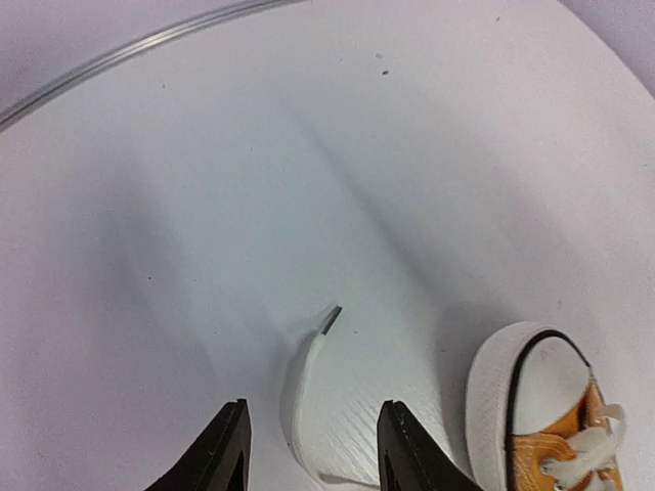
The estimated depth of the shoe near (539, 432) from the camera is 12 centimeters.
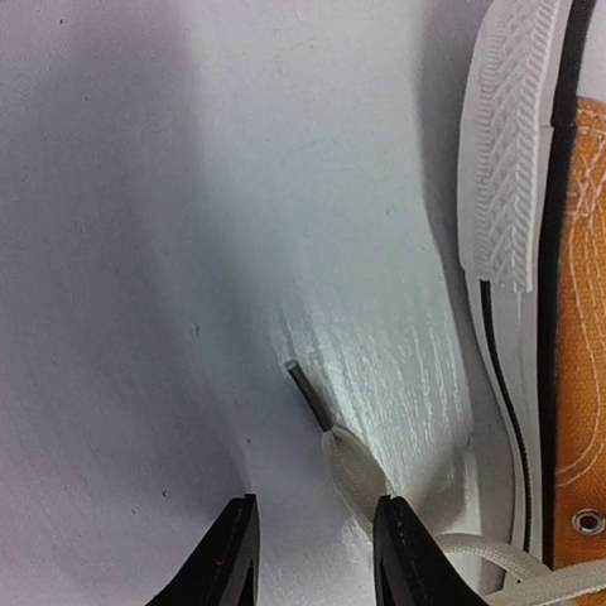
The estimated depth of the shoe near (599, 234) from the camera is 7 centimeters.
